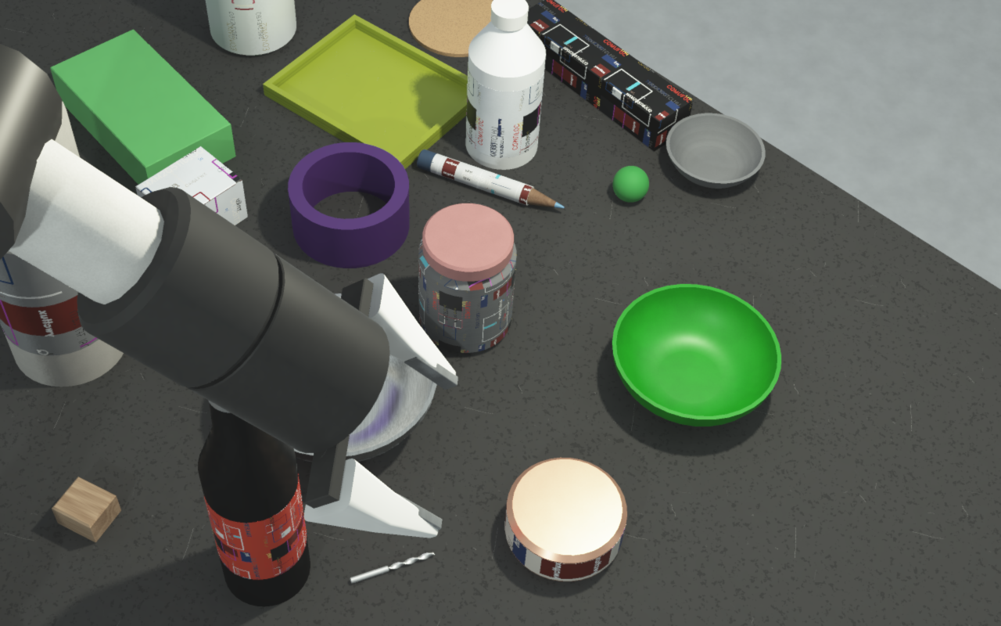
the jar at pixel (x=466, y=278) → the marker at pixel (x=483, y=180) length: 194 mm
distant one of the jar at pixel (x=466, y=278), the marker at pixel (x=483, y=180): The marker
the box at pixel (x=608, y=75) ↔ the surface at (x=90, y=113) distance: 458 mm
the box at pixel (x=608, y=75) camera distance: 1225 mm
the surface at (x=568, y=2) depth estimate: 2764 mm
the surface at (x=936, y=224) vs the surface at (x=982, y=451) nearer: The surface at (x=982, y=451)
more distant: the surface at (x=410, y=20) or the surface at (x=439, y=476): The surface at (x=410, y=20)
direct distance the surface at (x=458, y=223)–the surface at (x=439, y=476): 190 mm
